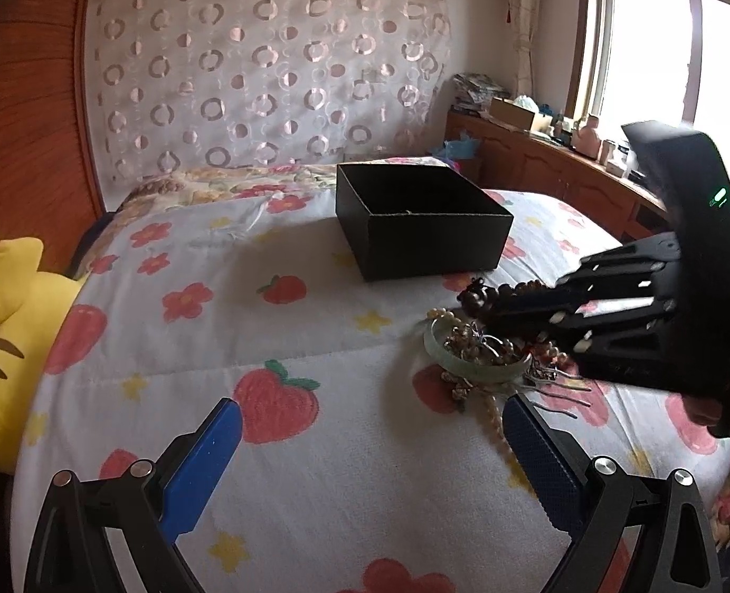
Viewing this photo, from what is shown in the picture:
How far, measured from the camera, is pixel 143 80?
1.267 metres

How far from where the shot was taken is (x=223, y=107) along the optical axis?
5.218 ft

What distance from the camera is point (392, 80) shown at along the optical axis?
70.12 inches

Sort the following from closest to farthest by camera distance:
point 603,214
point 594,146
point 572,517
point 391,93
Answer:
1. point 572,517
2. point 603,214
3. point 594,146
4. point 391,93

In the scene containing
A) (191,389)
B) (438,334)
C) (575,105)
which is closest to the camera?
(191,389)

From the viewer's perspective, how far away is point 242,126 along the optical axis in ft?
5.617

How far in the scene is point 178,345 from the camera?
0.190m

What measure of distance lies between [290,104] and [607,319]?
2.087 metres

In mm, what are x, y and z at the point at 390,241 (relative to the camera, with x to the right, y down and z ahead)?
(18, -40, 234)

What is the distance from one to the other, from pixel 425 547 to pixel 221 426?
0.330 ft

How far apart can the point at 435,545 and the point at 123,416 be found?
7.14 inches

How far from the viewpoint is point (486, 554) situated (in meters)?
0.104

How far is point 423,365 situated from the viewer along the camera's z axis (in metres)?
0.193

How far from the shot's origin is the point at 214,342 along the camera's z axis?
0.196 m

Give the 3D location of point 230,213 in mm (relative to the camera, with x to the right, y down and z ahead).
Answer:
(-154, -96, 344)

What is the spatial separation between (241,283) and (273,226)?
0.099 metres

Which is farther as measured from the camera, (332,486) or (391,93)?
(391,93)

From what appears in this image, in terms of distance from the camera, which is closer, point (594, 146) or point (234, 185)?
point (234, 185)

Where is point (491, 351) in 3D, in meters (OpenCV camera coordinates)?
(0.074, 0.032, 0.178)

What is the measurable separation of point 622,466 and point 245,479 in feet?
0.707

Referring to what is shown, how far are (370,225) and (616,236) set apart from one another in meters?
1.407

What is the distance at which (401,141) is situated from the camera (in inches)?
81.13

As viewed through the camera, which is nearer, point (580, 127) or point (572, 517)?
point (572, 517)
